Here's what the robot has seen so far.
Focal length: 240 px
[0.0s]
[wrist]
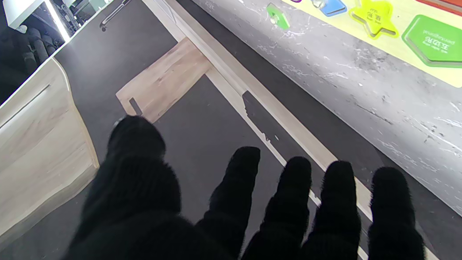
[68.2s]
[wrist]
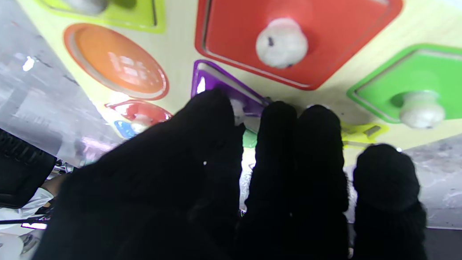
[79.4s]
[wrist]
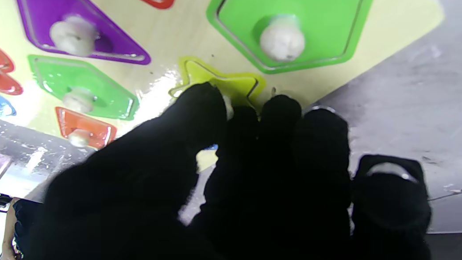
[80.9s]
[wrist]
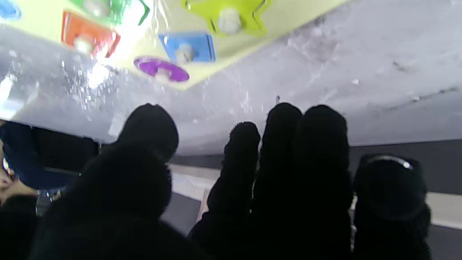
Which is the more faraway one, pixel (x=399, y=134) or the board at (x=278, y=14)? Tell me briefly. Pixel (x=399, y=134) is the more distant one.
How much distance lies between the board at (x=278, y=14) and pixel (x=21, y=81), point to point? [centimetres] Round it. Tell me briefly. Close to 36 cm.
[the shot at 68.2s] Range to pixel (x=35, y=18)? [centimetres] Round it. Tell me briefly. Depth: 10 cm.
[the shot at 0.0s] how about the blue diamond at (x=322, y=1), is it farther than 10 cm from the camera Yes
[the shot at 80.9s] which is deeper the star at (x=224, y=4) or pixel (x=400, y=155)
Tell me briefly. It's pixel (x=400, y=155).
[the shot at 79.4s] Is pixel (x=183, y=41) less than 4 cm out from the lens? No
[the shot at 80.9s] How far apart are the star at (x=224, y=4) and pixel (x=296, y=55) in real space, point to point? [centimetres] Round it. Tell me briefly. It comes to 7 cm.
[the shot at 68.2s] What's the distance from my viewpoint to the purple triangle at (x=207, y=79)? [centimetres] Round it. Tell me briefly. 11 cm.
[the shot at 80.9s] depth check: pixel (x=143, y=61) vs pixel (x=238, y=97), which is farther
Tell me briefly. The more distant is pixel (x=238, y=97).
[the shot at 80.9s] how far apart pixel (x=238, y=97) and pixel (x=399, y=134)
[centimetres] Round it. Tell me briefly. My estimate is 23 cm.
